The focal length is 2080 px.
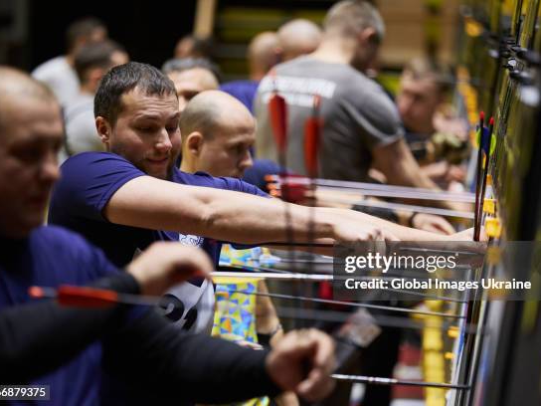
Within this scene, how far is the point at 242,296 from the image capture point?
22.8ft

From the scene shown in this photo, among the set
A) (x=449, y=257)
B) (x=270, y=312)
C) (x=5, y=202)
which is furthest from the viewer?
(x=270, y=312)

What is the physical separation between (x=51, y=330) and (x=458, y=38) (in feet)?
47.2

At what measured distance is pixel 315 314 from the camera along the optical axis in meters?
5.56

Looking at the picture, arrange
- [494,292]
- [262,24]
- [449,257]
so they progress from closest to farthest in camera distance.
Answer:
[494,292] < [449,257] < [262,24]

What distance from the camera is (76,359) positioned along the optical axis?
393 centimetres

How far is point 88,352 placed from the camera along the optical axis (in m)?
3.98

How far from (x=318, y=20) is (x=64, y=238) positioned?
16095 millimetres

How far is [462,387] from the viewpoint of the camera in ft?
15.5

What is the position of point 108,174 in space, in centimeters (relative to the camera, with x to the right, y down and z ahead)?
(-40, -7, 515)

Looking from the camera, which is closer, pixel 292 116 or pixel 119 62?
pixel 292 116

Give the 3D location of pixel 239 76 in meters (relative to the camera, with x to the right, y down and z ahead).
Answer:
(-0.30, -1.21, 19.90)

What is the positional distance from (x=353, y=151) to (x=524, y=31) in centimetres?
413

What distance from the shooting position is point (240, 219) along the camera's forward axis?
5.07 m

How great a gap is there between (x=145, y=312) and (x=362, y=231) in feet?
3.34

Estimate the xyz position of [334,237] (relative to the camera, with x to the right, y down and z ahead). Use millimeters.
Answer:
(151, 81, 4889)

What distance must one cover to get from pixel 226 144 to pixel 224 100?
0.27m

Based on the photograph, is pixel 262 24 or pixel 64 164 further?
pixel 262 24

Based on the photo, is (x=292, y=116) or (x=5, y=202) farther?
(x=292, y=116)

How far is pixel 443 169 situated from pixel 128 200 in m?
6.43

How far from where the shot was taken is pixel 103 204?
5.06 meters

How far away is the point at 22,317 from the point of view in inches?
134

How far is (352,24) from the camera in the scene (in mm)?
10043
